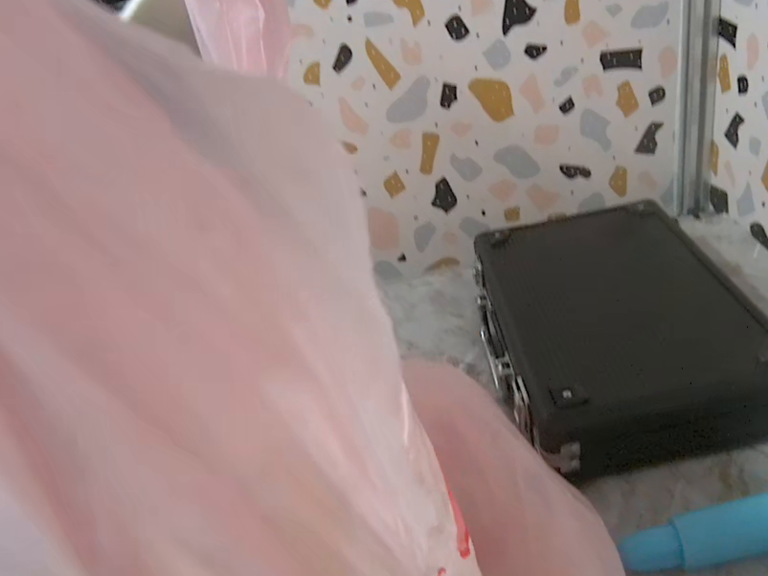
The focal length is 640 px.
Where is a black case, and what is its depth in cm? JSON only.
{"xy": [643, 365], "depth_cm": 47.9}
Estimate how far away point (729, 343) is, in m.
0.489
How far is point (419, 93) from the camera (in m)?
0.751
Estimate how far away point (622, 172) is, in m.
0.830
